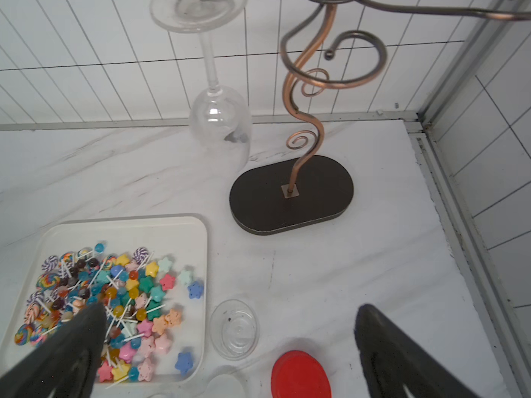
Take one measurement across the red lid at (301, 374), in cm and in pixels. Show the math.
Actual span: about 6.7 cm
Edge pixels: (271, 374), (326, 374)
Span in the image = 326 - 271 = 55 px
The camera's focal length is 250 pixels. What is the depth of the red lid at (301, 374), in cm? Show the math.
Depth = focal length * actual span / span in the image = 250 * 6.7 / 55 = 30.5 cm
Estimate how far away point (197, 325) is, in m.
0.372
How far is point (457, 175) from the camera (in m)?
0.479
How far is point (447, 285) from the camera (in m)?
0.363
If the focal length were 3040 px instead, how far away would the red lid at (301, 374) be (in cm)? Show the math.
Depth = focal length * actual span / span in the image = 3040 * 6.7 / 55 = 370.3 cm
